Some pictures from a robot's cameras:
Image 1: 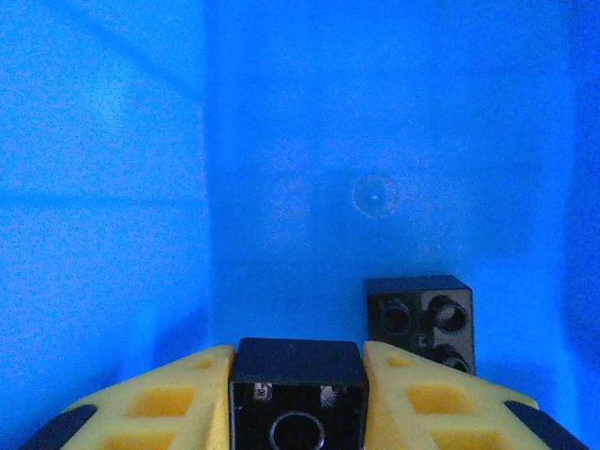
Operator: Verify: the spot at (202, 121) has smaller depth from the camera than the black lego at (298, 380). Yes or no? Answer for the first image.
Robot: no
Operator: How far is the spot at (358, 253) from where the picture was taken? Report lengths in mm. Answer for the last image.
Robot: Roughly 133 mm.
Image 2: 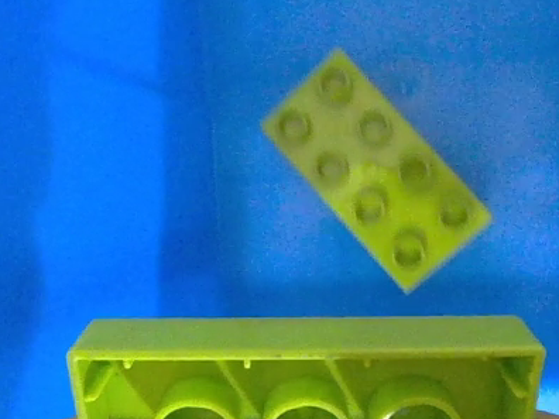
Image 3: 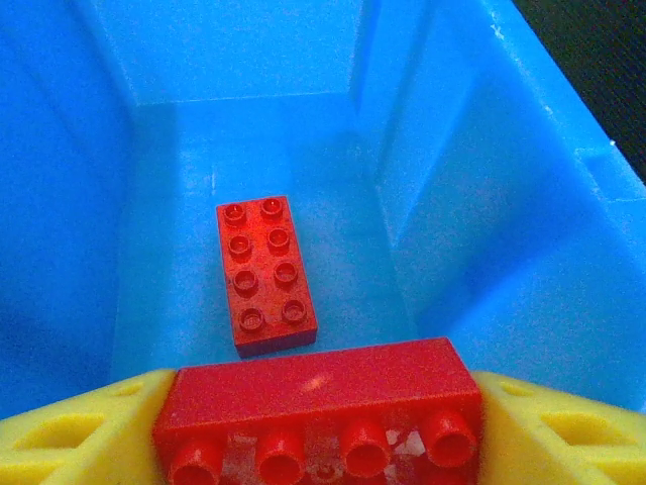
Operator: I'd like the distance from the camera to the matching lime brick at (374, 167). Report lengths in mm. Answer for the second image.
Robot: 154 mm.
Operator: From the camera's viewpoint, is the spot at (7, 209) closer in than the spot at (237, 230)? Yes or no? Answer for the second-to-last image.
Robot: yes
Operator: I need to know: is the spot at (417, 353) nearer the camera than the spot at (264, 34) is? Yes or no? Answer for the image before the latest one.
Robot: yes
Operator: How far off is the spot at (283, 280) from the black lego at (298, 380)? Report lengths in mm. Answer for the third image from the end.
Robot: They're about 59 mm apart.
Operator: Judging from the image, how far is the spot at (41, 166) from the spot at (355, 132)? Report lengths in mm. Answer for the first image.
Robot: Roughly 96 mm.
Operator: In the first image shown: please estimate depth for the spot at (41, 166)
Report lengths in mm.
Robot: Somewhere near 72 mm.
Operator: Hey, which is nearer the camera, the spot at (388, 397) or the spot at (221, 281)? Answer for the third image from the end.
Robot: Closer: the spot at (388, 397)
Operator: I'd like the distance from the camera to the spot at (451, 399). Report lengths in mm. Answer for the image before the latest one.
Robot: Maybe 78 mm.
